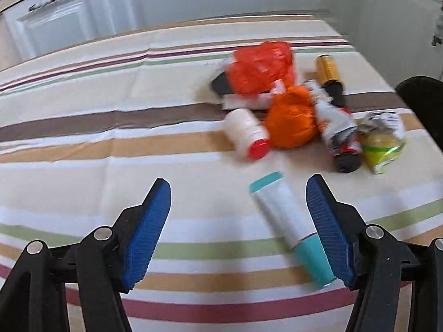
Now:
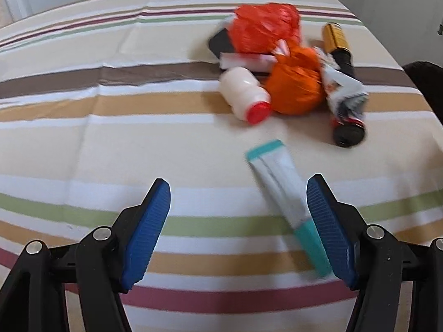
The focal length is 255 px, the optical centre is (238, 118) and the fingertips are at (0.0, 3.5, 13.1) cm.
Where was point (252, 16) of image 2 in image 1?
[248, 60]
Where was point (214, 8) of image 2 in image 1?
[214, 47]
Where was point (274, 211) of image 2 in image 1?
[275, 234]
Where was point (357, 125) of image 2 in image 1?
[351, 153]
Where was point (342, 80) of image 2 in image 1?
[333, 116]
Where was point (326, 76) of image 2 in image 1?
[319, 113]
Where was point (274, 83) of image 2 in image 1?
[272, 119]
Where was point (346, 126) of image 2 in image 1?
[342, 155]
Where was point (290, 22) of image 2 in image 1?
[285, 60]
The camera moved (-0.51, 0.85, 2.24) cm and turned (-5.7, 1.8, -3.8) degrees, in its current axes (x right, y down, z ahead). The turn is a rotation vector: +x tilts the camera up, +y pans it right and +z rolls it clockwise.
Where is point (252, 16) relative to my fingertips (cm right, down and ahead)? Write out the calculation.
In image 1: (248, 60)
Lens distortion: too large to triangulate
Depth by eye ≈ 18.3 cm
Right of the camera ≈ 1.1 cm
Down from the camera ≈ -7.8 cm
Offset = (right, down, depth) - fingertips = (1.1, -7.8, 18.3) - (0.0, 3.5, 13.1) = (1.1, -11.3, 5.2) cm
Between the fingers? no
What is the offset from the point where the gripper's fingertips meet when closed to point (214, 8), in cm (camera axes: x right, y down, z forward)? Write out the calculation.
In image 1: (214, 47)
Lens distortion: small
Without the rotation = (214, 47) rotated by (5.7, -1.8, 3.8) degrees = (211, 17)
Disparity in y = 17 - 8 = 9 px, too small to triangulate
Depth by eye ≈ 30.4 cm
Right of the camera ≈ -3.0 cm
Down from the camera ≈ -14.1 cm
Offset = (right, down, depth) - fingertips = (-3.0, -14.1, 30.4) - (0.0, 3.5, 13.1) = (-3.0, -17.6, 17.3) cm
Between the fingers? no
